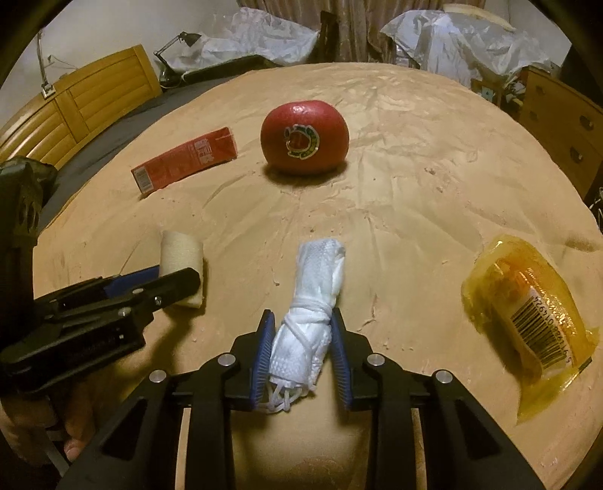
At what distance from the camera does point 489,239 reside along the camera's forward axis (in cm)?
14.7

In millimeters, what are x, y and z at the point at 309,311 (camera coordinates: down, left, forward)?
(27, -4, 106)

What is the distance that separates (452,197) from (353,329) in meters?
0.161

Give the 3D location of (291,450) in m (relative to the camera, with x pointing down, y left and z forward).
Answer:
(0.102, 0.005, 0.087)

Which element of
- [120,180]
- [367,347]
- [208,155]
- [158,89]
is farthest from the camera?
[158,89]

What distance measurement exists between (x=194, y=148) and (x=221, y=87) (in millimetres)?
827

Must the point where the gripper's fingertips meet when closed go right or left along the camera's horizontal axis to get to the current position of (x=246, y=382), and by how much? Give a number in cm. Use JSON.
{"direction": "left", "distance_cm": 1.9}

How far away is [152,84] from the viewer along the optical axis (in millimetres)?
1087

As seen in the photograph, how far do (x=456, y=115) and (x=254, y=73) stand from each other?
3.356ft

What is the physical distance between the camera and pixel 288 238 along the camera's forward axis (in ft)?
0.559

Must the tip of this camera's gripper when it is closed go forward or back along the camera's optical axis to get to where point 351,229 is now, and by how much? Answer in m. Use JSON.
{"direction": "forward", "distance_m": 0.040}

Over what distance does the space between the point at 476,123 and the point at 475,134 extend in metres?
0.089

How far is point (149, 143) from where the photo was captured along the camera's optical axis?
41.6 cm

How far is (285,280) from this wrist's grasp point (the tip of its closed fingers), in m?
0.032

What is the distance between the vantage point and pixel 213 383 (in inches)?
2.42

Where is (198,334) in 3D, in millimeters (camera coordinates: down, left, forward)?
(52, 67, 134)

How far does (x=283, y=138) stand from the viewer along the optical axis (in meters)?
0.175

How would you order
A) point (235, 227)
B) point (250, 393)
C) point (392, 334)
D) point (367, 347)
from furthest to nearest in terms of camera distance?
point (235, 227) → point (392, 334) → point (367, 347) → point (250, 393)

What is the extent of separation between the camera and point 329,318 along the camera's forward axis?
10.8cm

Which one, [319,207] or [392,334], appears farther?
[319,207]

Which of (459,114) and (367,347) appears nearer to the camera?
(367,347)

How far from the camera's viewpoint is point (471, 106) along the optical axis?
38.8 cm

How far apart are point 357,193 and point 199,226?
0.469ft

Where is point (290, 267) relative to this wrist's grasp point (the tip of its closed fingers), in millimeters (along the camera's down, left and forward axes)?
(-27, 9, 27)

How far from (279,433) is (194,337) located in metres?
0.080

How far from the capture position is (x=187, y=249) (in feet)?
0.458

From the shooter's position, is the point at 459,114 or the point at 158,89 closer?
the point at 459,114
